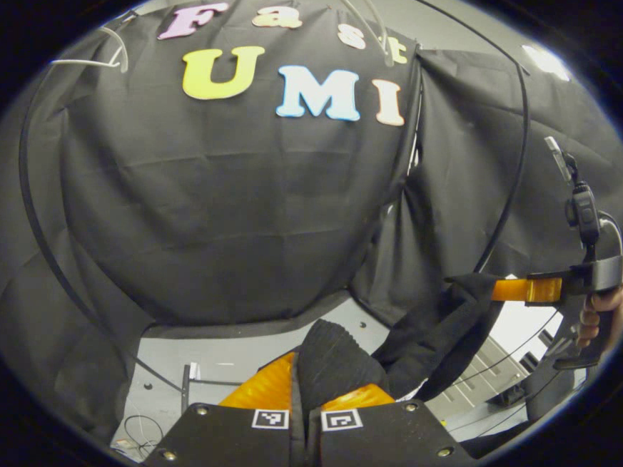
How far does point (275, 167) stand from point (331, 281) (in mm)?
741

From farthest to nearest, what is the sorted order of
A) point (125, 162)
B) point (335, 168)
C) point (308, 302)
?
point (308, 302), point (335, 168), point (125, 162)

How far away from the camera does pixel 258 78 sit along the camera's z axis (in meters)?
0.624

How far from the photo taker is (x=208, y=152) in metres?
0.695

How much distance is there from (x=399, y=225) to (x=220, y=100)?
109.4 cm

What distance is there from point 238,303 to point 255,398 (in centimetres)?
104.2

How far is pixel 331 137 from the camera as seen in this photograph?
2.760 ft

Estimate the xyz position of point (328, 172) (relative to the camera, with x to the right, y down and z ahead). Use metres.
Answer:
(0.072, -0.286, 0.905)

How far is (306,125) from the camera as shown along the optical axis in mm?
784

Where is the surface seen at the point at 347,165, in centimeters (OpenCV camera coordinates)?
(15.2, -32.9, 91.6)

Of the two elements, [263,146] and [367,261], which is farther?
[367,261]

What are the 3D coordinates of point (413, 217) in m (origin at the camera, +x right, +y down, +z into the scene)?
(0.562, -0.101, 1.165)

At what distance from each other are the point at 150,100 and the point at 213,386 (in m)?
1.290

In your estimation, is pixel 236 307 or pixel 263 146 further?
pixel 236 307

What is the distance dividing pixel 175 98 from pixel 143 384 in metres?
1.348

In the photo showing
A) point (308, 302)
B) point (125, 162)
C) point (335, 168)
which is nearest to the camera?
point (125, 162)

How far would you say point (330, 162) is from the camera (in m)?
0.888

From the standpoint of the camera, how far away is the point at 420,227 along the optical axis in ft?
3.643

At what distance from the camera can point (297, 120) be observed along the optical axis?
76.1cm

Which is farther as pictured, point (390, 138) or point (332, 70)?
point (390, 138)

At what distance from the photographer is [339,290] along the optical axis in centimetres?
132.5

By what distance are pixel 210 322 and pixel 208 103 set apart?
1150 millimetres

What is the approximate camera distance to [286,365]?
0.364ft
